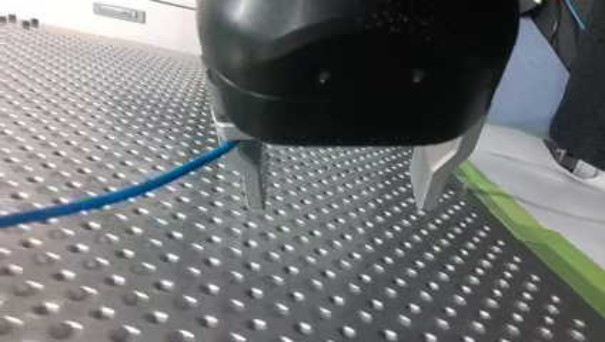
**Depth to the surface at (327, 181), please. Use inches. Tell me briefly.**
The depth is 13.4 inches.

**Which is nearer to us in this shot, the surface at (66, 235) or the surface at (33, 56)? Tell me briefly.**
The surface at (66, 235) is nearer the lens.

**please estimate depth for the surface at (6, 261)
Use inches. Tell me briefly.**
Around 7.2 inches.

**Which one is less deep in the scene, the surface at (570, 124) or the surface at (437, 322)? Tell me briefly.**
Going with the surface at (437, 322).

**Compute the depth of the surface at (157, 203) in camera coordinates. Use inches. Tell me briefly.**
Approximately 10.0 inches.

**Give an estimate of the distance between the surface at (327, 181) and the surface at (66, 235). Use inches. Tell me briefly.**
Approximately 7.4 inches.

